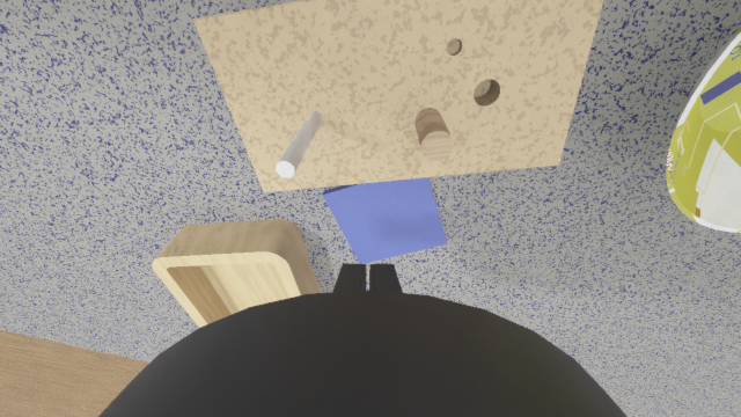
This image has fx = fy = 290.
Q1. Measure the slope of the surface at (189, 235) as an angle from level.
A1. 90°

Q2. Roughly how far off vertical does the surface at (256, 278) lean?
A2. 90°

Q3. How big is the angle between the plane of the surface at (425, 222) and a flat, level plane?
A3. 0°

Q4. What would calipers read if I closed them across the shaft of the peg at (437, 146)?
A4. 0.9cm

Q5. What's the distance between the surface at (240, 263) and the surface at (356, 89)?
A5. 13.1cm

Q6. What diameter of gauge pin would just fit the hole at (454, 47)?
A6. 0.5cm

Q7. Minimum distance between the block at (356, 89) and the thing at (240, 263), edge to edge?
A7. 3.6cm

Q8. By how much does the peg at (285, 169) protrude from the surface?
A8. 3.8cm

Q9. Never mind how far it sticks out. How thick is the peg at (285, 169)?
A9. 0.5cm

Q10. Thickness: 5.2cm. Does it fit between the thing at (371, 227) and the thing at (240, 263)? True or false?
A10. false

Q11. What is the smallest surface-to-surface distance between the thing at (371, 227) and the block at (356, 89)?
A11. 0.6cm

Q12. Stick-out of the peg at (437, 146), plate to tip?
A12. 2.1cm

